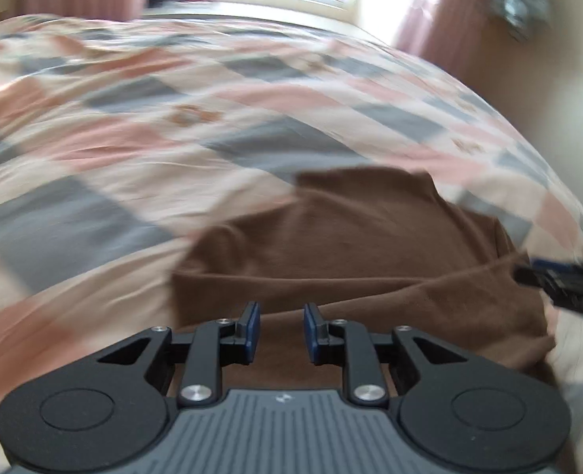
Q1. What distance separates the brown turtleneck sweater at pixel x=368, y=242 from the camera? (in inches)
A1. 10.3 in.

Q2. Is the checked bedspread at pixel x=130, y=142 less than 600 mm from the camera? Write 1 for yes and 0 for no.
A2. 1

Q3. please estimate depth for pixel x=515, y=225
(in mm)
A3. 338 mm.

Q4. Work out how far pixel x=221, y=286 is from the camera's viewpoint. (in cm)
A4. 20.2 cm.

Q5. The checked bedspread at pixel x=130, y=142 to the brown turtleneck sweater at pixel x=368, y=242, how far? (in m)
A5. 0.282 m.

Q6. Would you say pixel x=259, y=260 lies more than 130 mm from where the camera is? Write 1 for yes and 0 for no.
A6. 1

